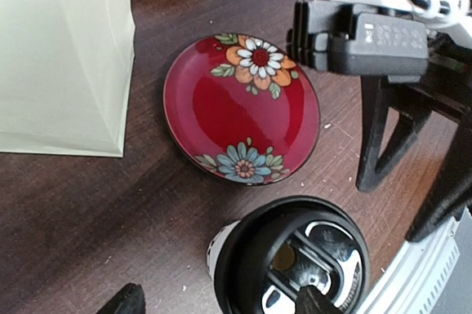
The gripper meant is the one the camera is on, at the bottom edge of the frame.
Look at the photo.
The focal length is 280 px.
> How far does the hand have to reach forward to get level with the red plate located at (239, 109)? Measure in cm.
19.4
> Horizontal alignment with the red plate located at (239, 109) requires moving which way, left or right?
right
